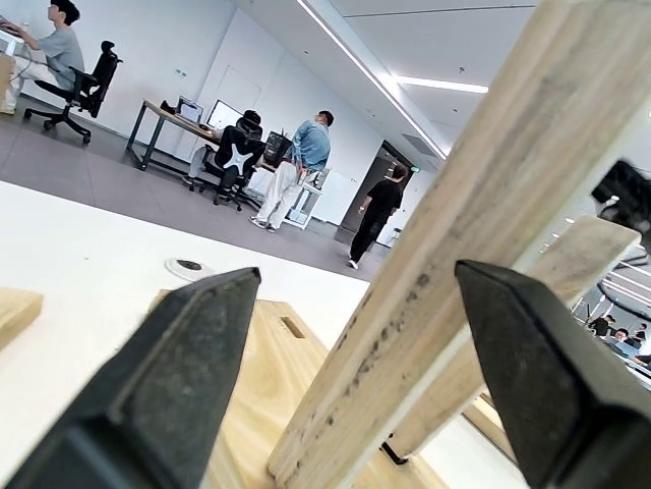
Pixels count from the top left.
For this image, is the surface at (149, 444) less than 5 in away from the camera?
[a] No
[b] Yes
=> [b] Yes
I'd like to know the distance between the surface at (161, 453) and the surface at (511, 430).
[a] 0.9 in
[b] 1.6 in
[c] 2.8 in
[d] 4.9 in
=> [c] 2.8 in
Tell me: the surface at (192, 330) or the surface at (400, 414), which is nearer the camera?
[a] the surface at (192, 330)
[b] the surface at (400, 414)
=> [a] the surface at (192, 330)
Straight-line distance, the surface at (400, 414) to the surface at (634, 124)?
[a] 8.3 in
[b] 2.7 in
[c] 4.7 in
[d] 1.5 in
=> [c] 4.7 in
